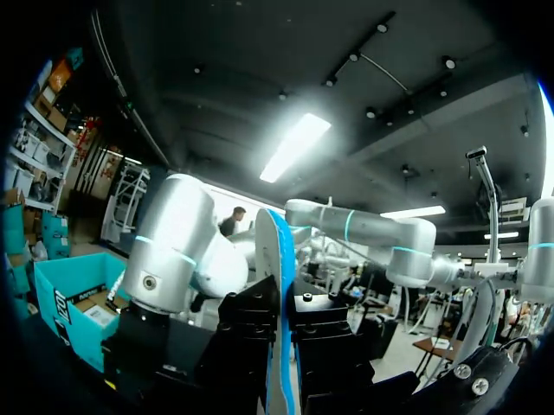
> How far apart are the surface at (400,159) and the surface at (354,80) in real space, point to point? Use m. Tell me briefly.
Best guess: 1.5 m.
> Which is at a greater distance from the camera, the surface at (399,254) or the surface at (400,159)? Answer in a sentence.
I think the surface at (400,159).
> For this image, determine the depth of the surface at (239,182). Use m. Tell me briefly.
Estimated at 4.6 m.
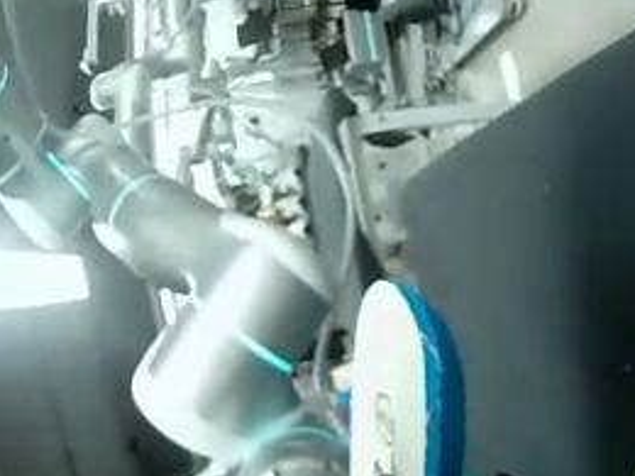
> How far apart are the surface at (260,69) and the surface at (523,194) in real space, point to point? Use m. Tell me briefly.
Best guess: 3.6 m.
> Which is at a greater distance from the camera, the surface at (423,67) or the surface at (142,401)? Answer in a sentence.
I think the surface at (423,67).
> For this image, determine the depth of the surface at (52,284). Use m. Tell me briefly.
Estimated at 2.7 m.
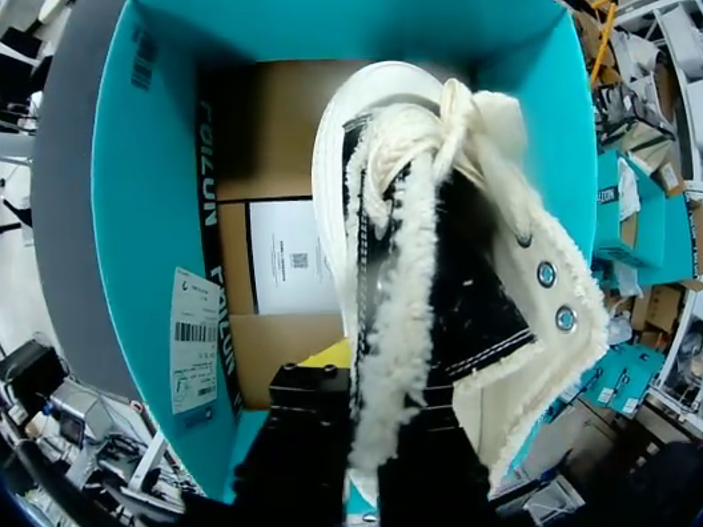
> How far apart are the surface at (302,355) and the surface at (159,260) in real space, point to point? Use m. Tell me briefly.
Best guess: 0.2 m.
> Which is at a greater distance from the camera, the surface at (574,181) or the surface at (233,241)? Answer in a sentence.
I think the surface at (233,241).
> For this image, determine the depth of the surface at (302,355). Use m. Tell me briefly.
Estimated at 0.3 m.
